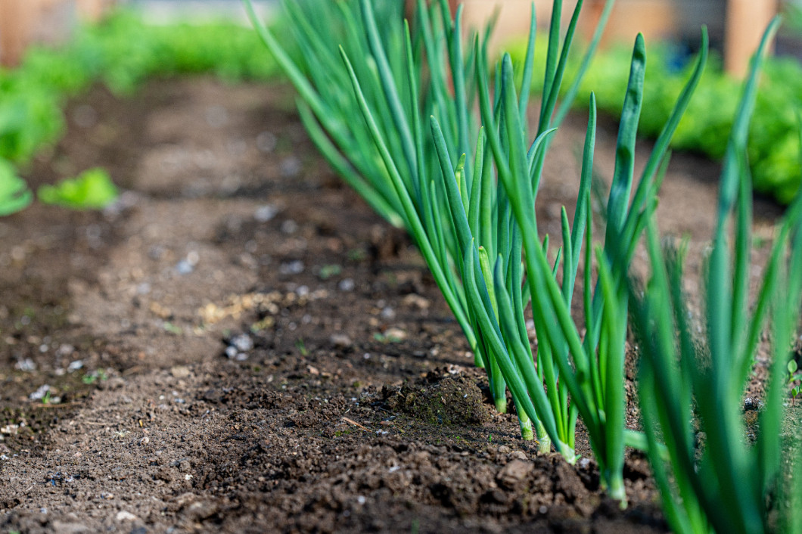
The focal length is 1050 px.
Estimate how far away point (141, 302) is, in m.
0.989
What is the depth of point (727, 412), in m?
0.501
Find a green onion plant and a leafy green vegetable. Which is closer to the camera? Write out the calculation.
Green onion plant: at (553, 293), depth ~ 55.6 cm
Leafy green vegetable: at (81, 190), depth ~ 122.6 cm
Depths: 55.6 < 122.6
Answer: green onion plant
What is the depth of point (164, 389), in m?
0.801
